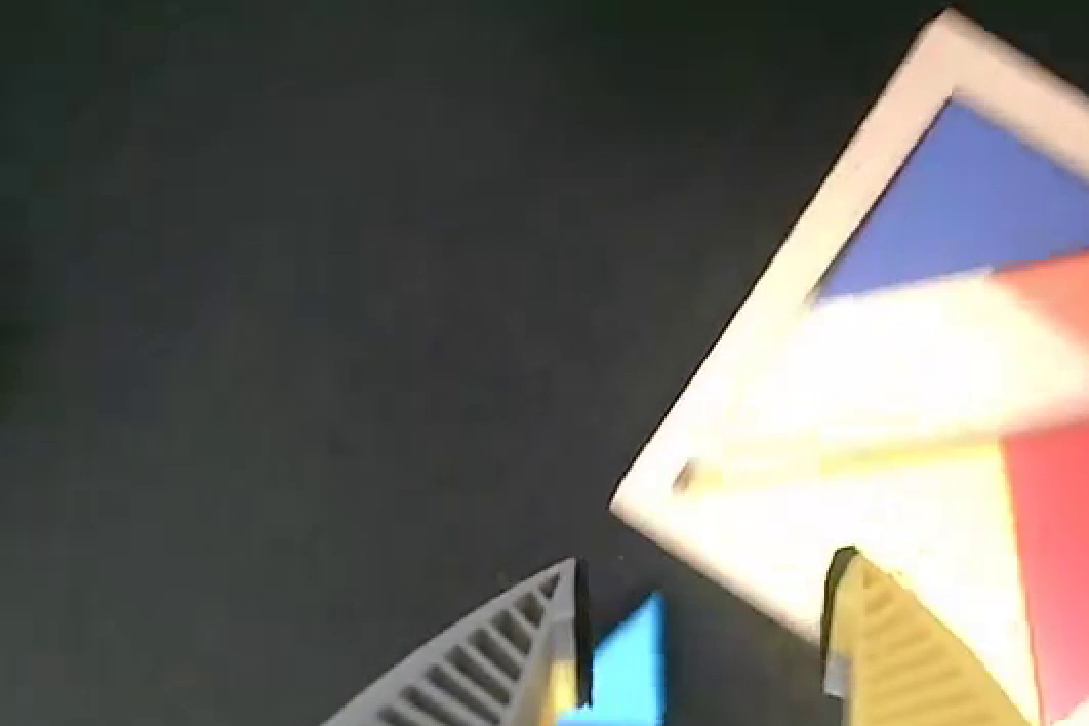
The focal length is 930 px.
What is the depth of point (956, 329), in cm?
18.8
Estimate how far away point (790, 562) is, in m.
0.208
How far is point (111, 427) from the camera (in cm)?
24.3
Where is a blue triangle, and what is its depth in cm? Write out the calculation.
Pixel: (977, 199)
Edges: (964, 105), (993, 266)
Size in the image = sqrt((993 - 964)^2 + (266 - 105)^2) = 164 px
Actual size ≈ 3.1 cm
Depth = focal length * actual size / size in the image = 930 * 3.1 / 164 = 17.6 cm
